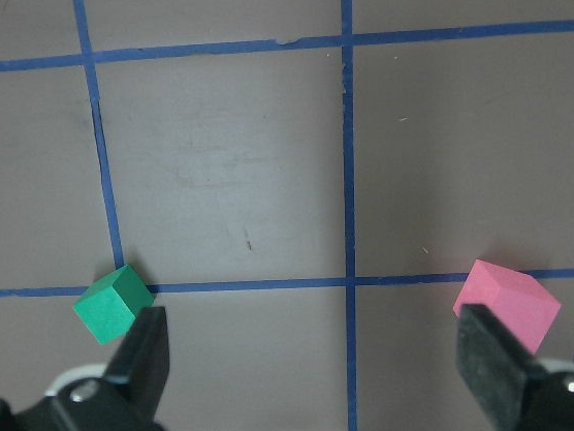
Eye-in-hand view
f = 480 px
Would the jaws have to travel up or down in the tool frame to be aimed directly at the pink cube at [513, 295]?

Down.

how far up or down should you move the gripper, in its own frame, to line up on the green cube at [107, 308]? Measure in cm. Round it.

Down by 13cm.

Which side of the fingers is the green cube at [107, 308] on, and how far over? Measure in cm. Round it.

Left by 18cm.

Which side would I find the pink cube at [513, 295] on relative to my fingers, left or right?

Right.

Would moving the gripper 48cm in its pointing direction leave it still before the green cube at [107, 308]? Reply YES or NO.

NO.

